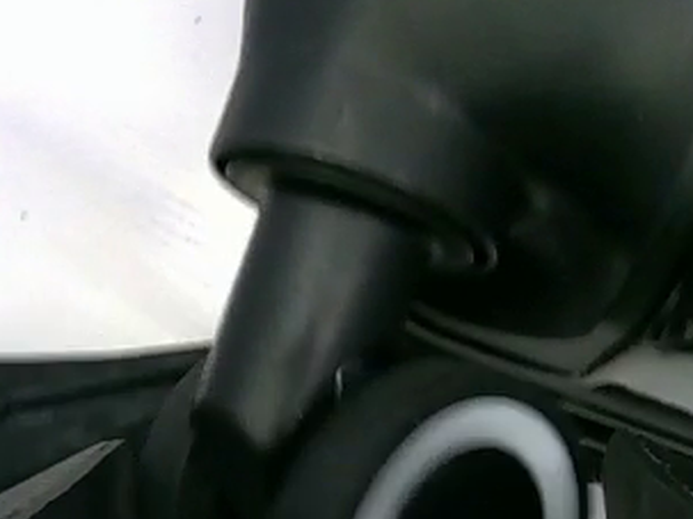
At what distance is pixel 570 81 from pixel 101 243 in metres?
0.28

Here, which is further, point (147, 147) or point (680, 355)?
point (147, 147)

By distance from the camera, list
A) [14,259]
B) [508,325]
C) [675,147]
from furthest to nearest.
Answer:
[14,259], [508,325], [675,147]

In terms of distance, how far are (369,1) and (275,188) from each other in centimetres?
2.8

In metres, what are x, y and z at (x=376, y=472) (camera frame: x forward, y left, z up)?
(0.117, -0.004, -0.028)

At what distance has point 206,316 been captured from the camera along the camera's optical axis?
1.145ft

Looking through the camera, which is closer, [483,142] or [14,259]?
[483,142]

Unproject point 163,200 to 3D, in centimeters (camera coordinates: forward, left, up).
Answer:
(36.4, 7.1, 2.3)

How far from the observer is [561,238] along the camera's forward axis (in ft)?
0.41

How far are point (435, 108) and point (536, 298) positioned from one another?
36mm

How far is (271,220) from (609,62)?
4.9 cm

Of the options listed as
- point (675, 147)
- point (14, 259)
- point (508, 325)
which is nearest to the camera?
point (675, 147)

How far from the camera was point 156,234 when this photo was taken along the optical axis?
0.36 metres

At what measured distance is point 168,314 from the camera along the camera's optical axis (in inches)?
13.83

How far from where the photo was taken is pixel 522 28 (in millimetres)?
113

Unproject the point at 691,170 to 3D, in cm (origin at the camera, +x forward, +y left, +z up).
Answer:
(11.1, -4.3, 1.1)

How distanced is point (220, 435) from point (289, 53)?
0.05m

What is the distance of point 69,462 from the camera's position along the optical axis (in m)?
0.13

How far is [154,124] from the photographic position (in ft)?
1.23

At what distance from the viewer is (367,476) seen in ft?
0.38

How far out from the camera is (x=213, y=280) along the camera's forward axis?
0.35 meters

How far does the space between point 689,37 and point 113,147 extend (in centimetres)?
29.6
